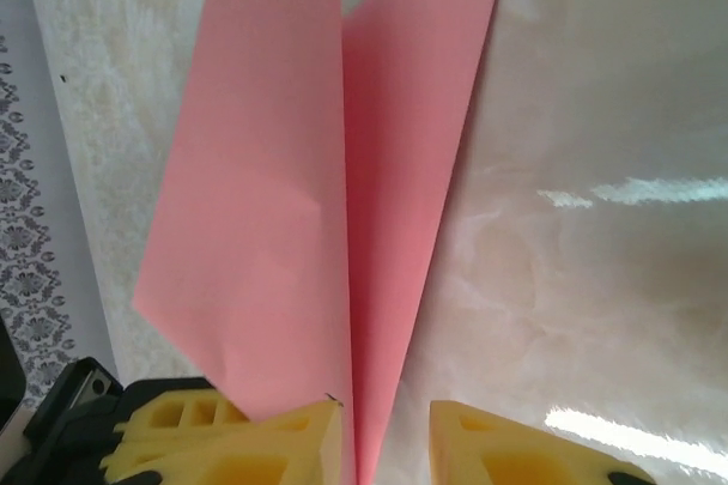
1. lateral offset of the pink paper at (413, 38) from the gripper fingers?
Right: 0.3 in.
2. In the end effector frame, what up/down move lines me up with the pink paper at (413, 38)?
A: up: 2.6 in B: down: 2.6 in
A
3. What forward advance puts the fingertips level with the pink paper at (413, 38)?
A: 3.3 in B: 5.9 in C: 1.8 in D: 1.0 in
A
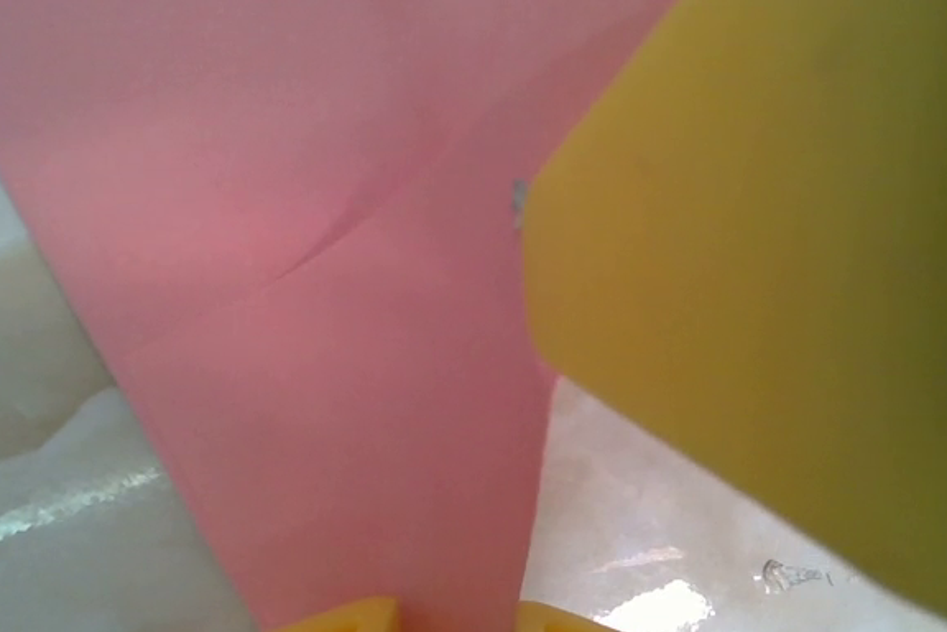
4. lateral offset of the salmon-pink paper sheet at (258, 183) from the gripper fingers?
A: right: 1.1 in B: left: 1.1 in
B
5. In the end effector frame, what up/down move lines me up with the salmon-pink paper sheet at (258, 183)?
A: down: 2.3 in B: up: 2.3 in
B
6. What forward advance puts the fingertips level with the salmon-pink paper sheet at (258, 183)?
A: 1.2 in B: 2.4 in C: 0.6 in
A
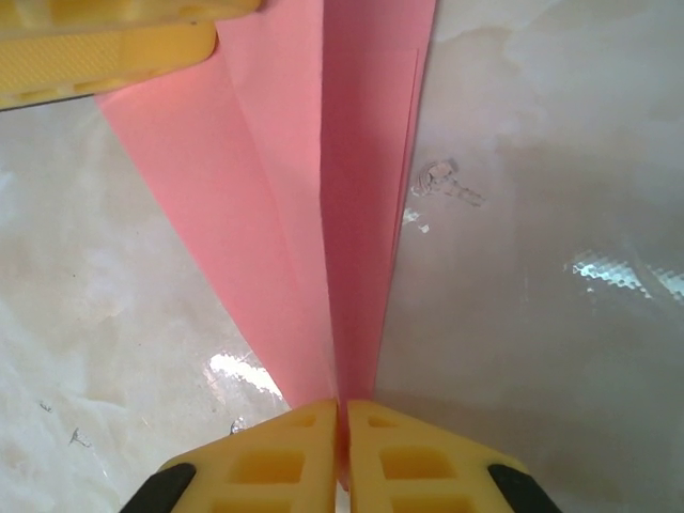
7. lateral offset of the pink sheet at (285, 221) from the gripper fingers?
Left: 0.5 in.
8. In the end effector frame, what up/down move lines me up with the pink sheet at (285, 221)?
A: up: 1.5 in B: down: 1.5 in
A
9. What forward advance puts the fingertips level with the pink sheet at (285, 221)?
0.9 in.
